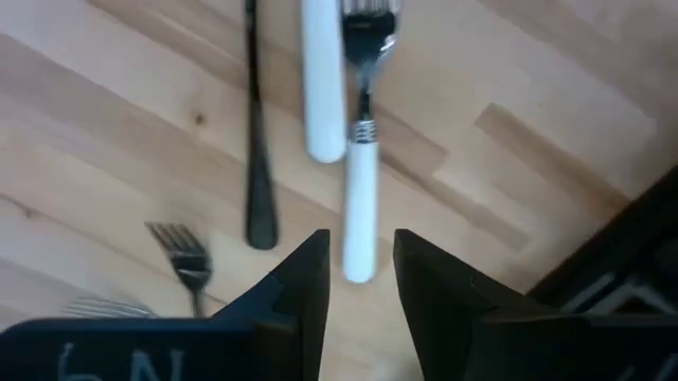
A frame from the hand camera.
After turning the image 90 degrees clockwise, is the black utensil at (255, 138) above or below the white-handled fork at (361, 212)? Above
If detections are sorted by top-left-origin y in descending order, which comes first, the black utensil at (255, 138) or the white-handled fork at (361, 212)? The white-handled fork
